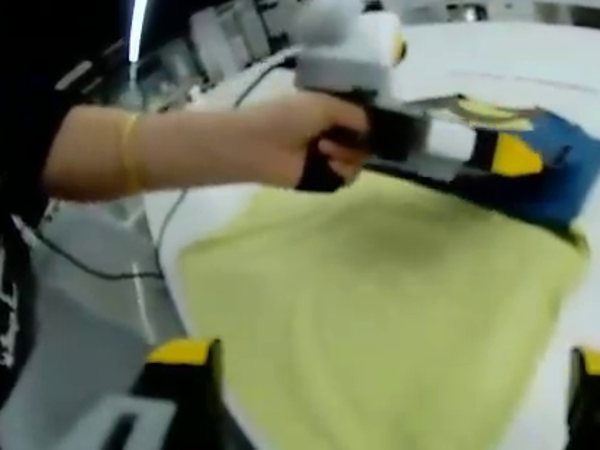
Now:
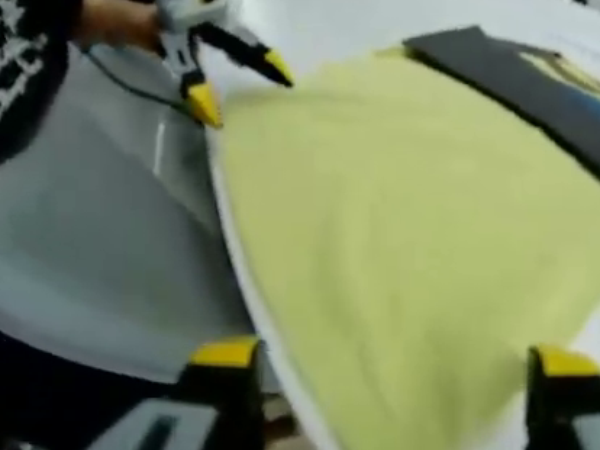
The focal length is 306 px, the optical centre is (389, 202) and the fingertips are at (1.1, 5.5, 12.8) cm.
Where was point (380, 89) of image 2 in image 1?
[303, 203]
